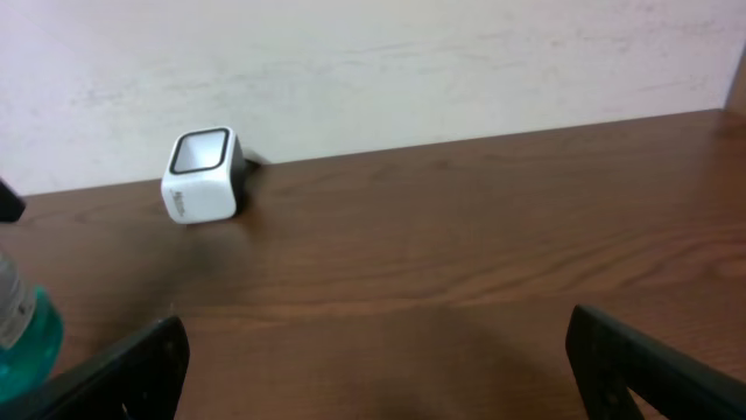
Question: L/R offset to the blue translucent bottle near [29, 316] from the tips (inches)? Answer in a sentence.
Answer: To line the gripper up with the blue translucent bottle near [29, 316], it needs to move 7.9 in to the left.

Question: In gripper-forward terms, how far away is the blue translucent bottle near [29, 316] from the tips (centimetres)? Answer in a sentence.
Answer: The gripper's remaining advance to be level with the blue translucent bottle near [29, 316] is 10.1 cm.

